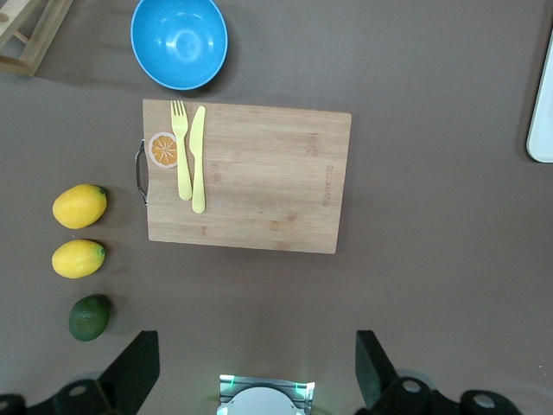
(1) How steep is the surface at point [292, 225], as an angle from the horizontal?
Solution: 2 deg.
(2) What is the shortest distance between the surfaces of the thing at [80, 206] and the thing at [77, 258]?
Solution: 2.6 cm.
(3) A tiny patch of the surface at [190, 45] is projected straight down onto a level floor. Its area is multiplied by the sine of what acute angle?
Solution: 88 deg.
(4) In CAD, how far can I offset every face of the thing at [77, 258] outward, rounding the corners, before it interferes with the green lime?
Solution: 5.1 cm.
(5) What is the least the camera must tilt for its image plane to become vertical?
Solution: 75 deg.
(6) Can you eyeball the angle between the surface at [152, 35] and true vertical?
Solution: 45 deg.
